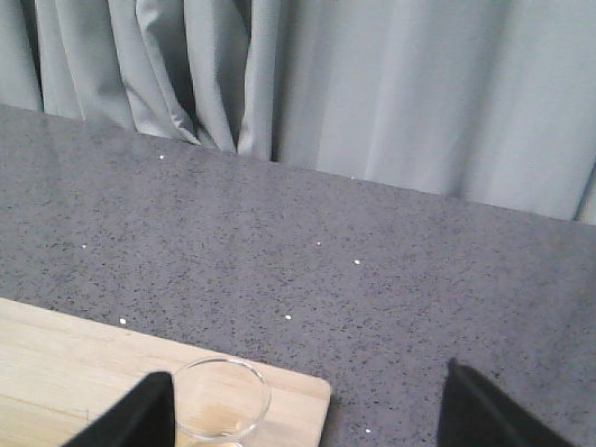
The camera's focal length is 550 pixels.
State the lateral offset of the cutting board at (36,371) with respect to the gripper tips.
left 0.165 metres
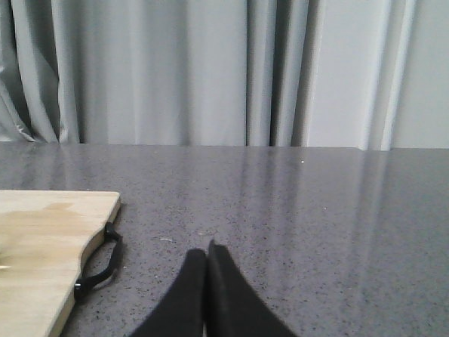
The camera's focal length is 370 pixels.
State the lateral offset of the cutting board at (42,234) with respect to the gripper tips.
left 0.151 metres
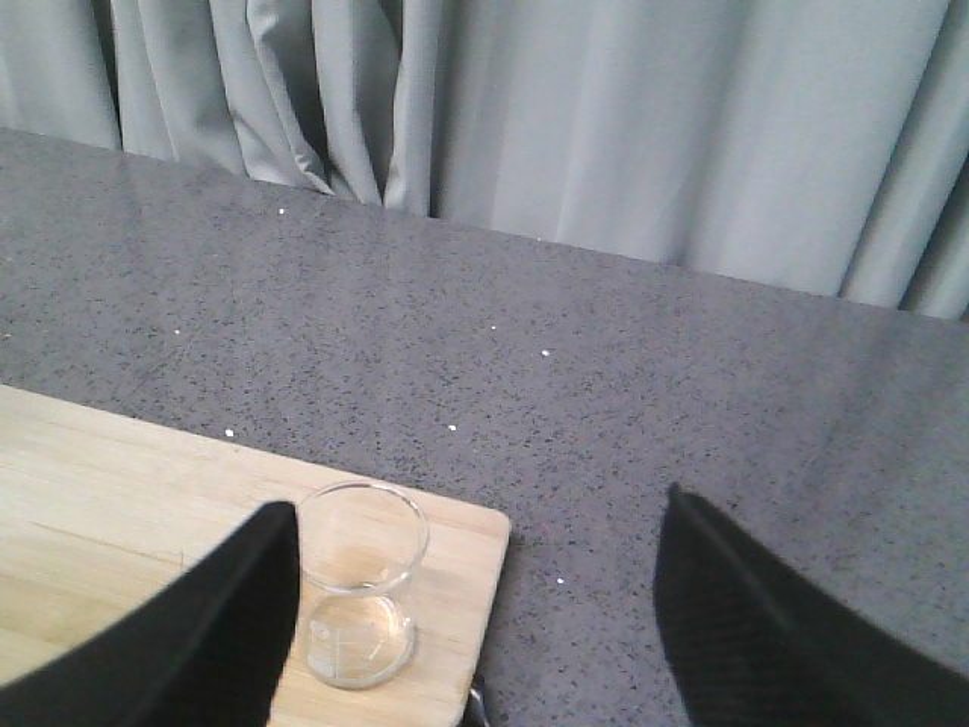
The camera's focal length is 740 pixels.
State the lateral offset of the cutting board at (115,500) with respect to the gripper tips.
left 0.163 metres
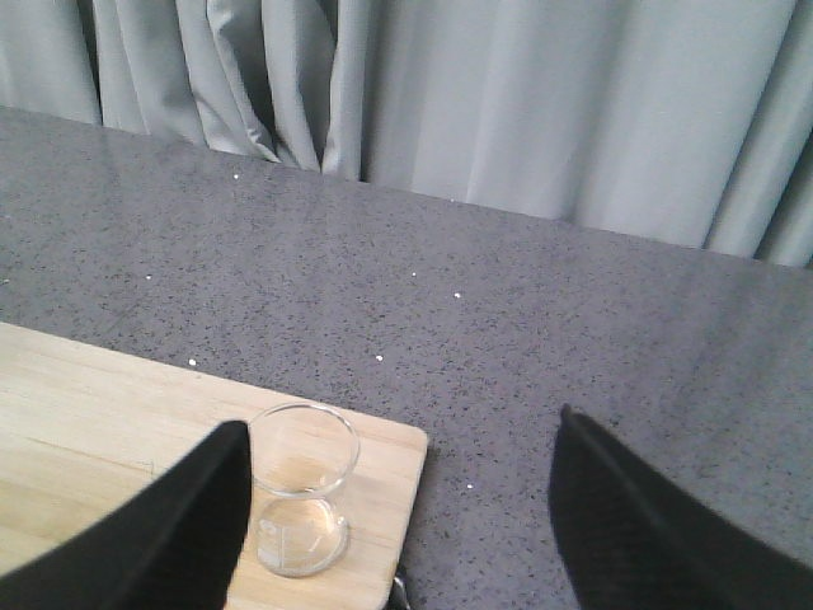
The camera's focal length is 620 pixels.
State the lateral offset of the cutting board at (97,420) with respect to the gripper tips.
left 0.163 metres
